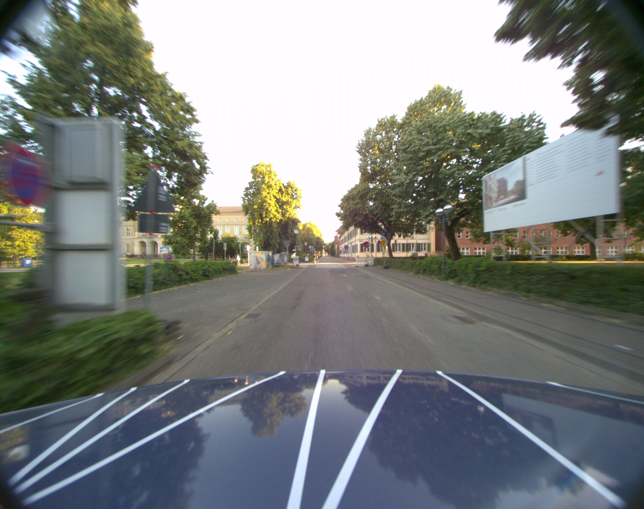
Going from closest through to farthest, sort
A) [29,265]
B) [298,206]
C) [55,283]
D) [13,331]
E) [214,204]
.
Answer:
[13,331]
[29,265]
[55,283]
[214,204]
[298,206]

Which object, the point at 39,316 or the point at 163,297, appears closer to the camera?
the point at 39,316

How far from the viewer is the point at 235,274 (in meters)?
17.0

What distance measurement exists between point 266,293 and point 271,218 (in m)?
39.5

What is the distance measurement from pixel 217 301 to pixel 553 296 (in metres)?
10.2

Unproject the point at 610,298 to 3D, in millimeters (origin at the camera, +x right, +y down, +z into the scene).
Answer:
(6316, 919, 4981)

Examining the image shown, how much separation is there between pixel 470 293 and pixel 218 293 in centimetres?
1016

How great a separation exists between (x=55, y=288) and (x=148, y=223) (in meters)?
1.36

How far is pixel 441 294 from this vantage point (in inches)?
348

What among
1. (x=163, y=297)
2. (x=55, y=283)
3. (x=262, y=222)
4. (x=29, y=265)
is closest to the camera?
(x=29, y=265)

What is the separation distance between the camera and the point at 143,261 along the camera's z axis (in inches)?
141

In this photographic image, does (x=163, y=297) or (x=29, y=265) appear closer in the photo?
(x=29, y=265)

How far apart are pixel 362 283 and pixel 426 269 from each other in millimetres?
4076

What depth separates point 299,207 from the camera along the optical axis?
166ft

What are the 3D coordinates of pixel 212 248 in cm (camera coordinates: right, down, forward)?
(-2431, -193, 4943)

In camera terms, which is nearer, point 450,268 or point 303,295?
point 303,295

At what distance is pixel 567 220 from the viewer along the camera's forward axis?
6.88 m

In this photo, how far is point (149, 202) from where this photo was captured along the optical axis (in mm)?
3659

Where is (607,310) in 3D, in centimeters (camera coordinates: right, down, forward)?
(627, 118, 499)

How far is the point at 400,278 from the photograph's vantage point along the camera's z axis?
46.2 feet

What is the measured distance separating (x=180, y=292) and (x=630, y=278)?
13393 millimetres

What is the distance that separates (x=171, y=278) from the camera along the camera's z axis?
10.1 meters

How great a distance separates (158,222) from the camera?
3.66m
